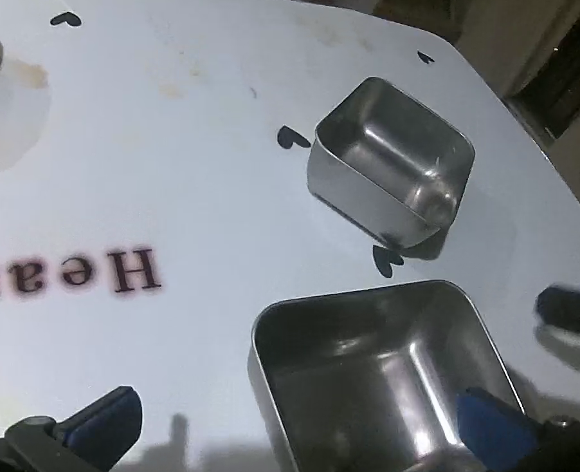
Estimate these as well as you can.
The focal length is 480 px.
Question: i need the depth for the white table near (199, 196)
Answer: ~289 millimetres

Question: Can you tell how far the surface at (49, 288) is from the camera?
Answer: ~216 millimetres

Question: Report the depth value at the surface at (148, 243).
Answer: ~255 millimetres

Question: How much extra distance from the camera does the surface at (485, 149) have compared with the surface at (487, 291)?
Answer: ~141 millimetres

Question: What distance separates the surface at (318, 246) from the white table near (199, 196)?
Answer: ~80 millimetres

